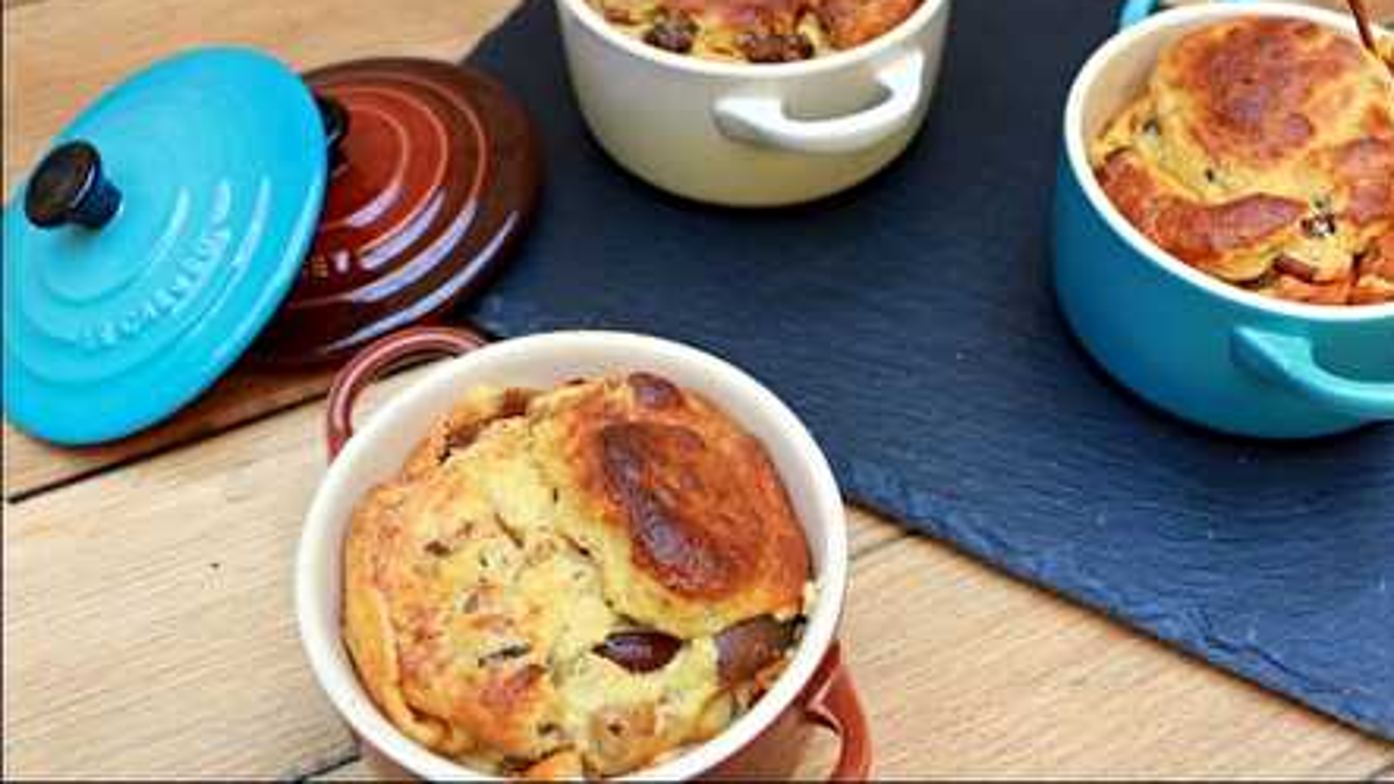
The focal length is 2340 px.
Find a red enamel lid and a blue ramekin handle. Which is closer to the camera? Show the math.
Red enamel lid: at (407, 203), depth ≈ 55.6 cm
Blue ramekin handle: at (1360, 392), depth ≈ 48.7 cm
Depths: 48.7 < 55.6
Closer to the camera: blue ramekin handle
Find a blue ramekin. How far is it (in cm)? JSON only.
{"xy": [1222, 319], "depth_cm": 50.4}
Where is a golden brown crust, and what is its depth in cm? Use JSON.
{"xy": [1298, 165], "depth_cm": 51.7}
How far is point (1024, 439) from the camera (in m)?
0.537
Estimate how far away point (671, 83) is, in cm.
54.6
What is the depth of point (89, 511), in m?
0.525
